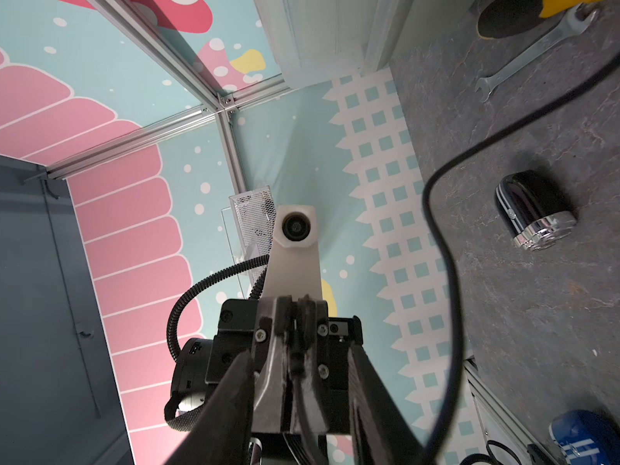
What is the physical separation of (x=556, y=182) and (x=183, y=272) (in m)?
0.759

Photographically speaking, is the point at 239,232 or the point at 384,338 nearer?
the point at 239,232

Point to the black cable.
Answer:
(455, 298)

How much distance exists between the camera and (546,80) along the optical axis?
227mm

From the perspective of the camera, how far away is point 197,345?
23.1 cm

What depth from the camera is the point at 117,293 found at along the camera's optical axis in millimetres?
740

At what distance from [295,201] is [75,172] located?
0.665 meters

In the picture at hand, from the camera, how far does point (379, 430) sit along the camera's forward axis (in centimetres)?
6.8

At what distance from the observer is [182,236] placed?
71.0 cm

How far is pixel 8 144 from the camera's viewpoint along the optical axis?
22.94 inches

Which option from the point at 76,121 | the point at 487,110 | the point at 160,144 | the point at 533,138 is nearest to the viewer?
the point at 533,138

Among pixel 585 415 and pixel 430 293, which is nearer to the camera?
pixel 585 415

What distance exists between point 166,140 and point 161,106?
0.344 ft

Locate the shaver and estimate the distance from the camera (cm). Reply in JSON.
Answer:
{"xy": [528, 205], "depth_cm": 25.2}

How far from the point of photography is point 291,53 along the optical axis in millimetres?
267

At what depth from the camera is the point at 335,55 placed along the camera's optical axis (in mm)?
285

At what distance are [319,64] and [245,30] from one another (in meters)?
0.296

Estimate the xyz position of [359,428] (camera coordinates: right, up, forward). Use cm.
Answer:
(1.5, -5.7, 8.4)

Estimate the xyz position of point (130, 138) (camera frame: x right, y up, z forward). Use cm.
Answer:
(-49.5, 24.1, 68.9)
